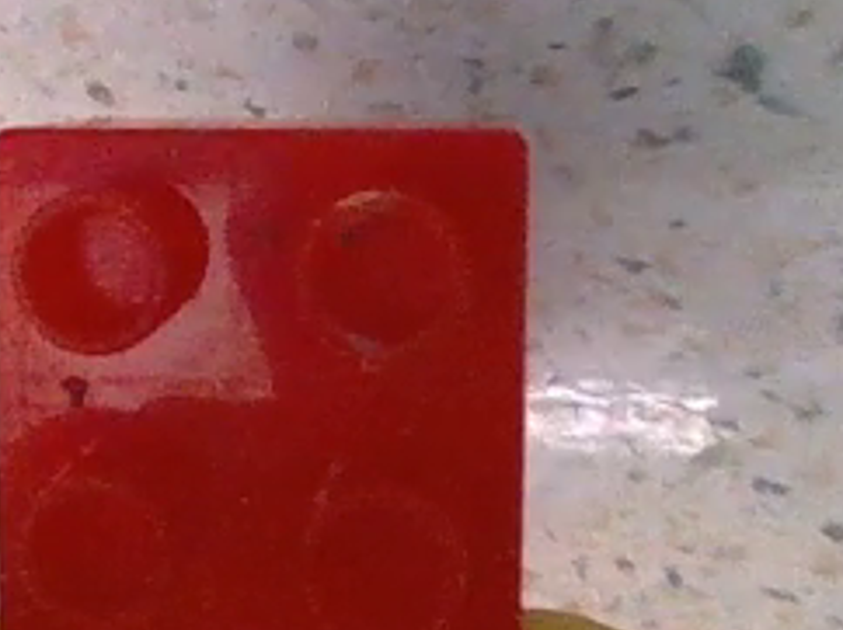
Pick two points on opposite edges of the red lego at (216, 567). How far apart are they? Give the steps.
Physical size ~ 2.9 cm
Edges: (5, 567), (517, 567)
Apparent size = 517 - 5 = 512 px
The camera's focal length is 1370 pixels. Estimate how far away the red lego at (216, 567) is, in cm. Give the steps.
Distance = focal length * physical size / apparent size = 1370 * 2.9 / 512 = 7.8 cm
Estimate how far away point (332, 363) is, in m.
0.077
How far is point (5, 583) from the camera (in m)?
0.079
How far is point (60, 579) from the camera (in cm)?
7.9
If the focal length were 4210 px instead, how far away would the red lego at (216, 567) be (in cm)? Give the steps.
Distance = focal length * physical size / apparent size = 4210 * 2.9 / 512 = 23.8 cm
